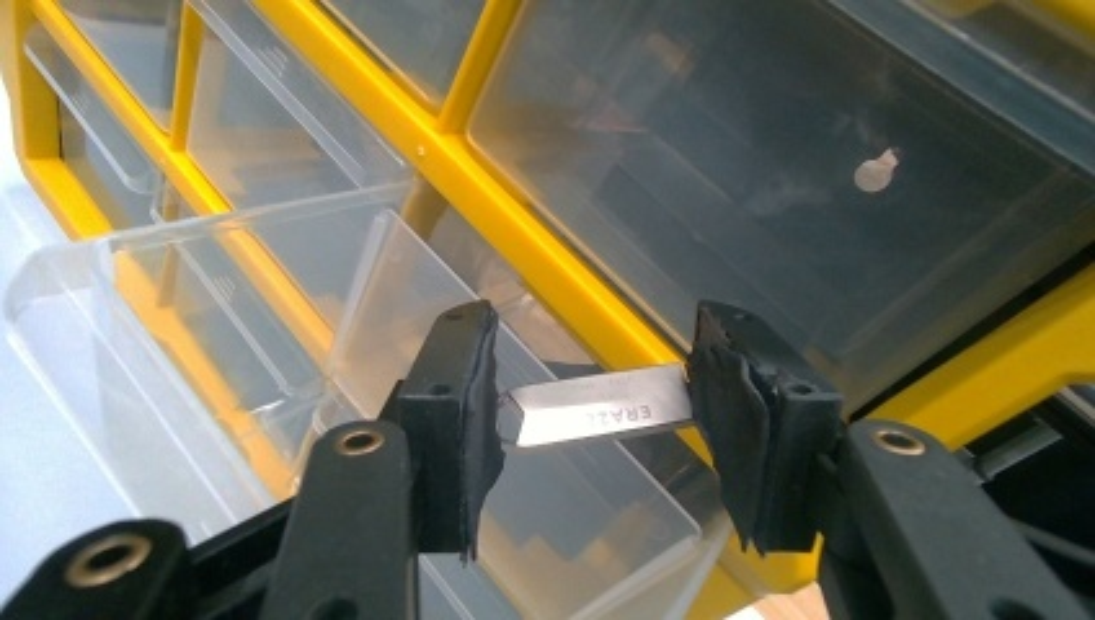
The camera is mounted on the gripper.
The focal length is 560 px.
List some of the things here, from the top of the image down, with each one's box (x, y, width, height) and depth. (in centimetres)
- yellow storage cabinet: [3, 0, 1092, 447]; 9.7 cm
- clear plastic drawer: [470, 0, 625, 411]; 10.6 cm
- clear plastic drawer: [186, 0, 222, 209]; 19.4 cm
- clear plastic drawer: [59, 0, 124, 129]; 22.6 cm
- clear plastic drawer: [26, 26, 139, 204]; 28.8 cm

